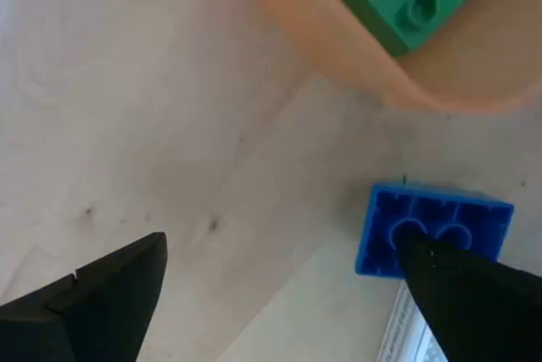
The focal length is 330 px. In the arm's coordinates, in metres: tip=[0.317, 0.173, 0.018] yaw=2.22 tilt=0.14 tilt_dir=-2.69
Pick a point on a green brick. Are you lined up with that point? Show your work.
Green brick: at (402, 21)
Going straight down, the gripper lands at: (274, 220)
Error right in the picture ~ 0.036 m
Error up in the picture ~ 0.068 m
Picture right, in the arm's axes = (cos(yaw), sin(yaw)) = (cos(2.22), sin(2.22)) = (-0.605, 0.797)
Picture up, in the arm's axes = (-sin(yaw), cos(yaw)) = (-0.797, -0.605)
Move = error right * picture right + error up * picture up = 0.036 * (-0.605, 0.797) + 0.068 * (-0.797, -0.605) = (-0.076, -0.012) m
New position = tip + move = (0.317, 0.173) + (-0.076, -0.012) = (0.241, 0.161) m
Length of the move = sqrt((-0.076)**2 + (-0.012)**2) = 0.077 m
Lined up (within 0.02 m)? 0.077 >= 0.02, so no
